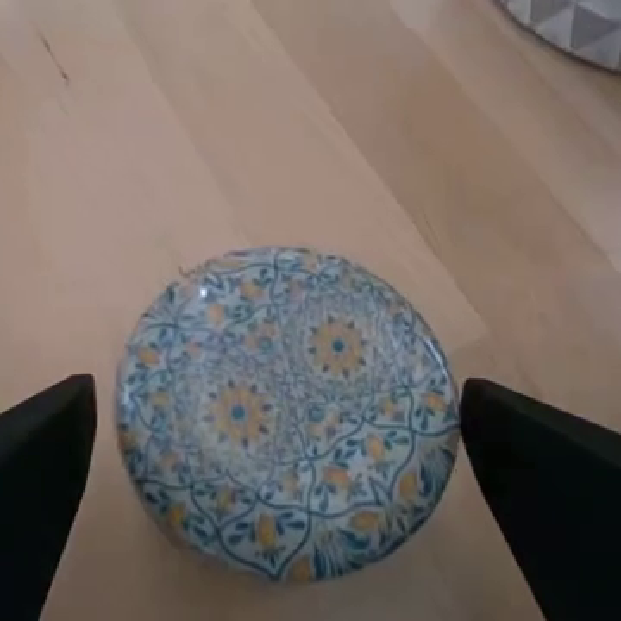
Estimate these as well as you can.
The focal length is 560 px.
[INFO] the small patterned candle located at x=283, y=411 from gripper fingertips: 0.9 centimeters
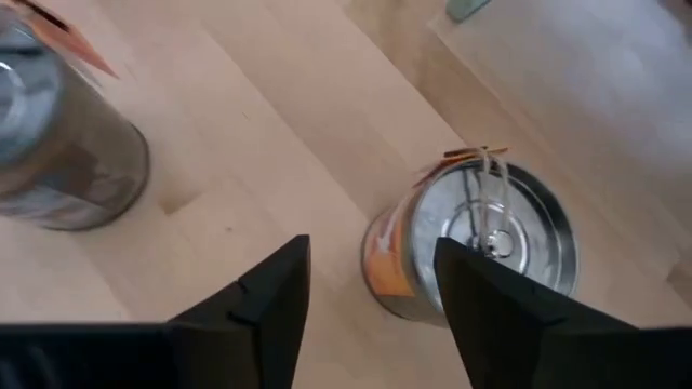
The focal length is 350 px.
[INFO] the tin located at x=488, y=238 from gripper fingertips: 6.3 centimeters
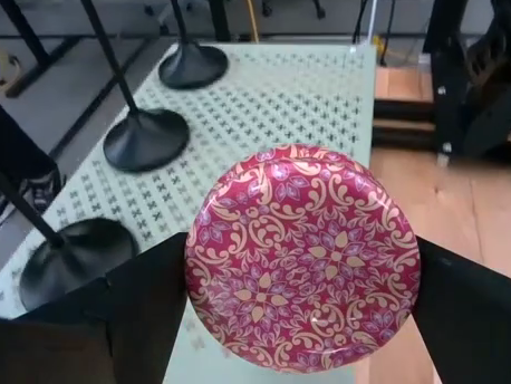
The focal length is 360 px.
[INFO] the pink patterned candle located at x=304, y=256 from gripper fingertips: 2.1 centimeters
